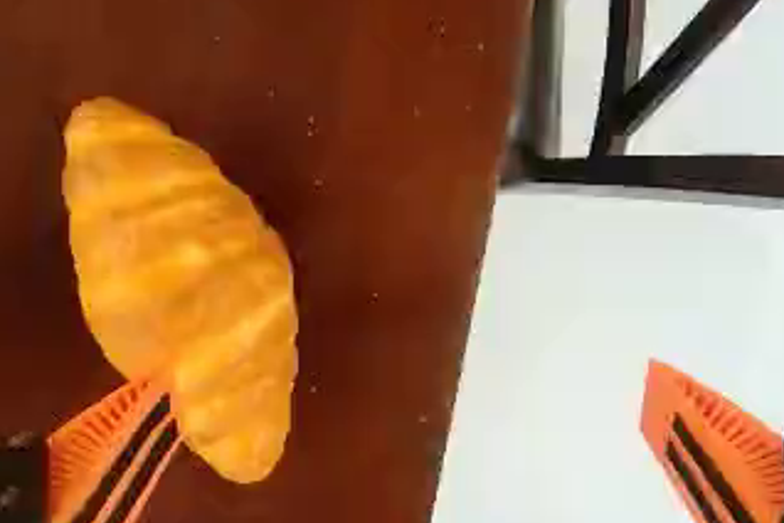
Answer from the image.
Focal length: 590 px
Question: How long is the croissant in actual size? Report lengths in m. Digits only.
Answer: 0.111

Question: Is the breadth of the croissant smaller than 0.11 metres?
Answer: yes

Question: what depth is the croissant at
Report lengths in m. Digits only.
Answer: 0.186

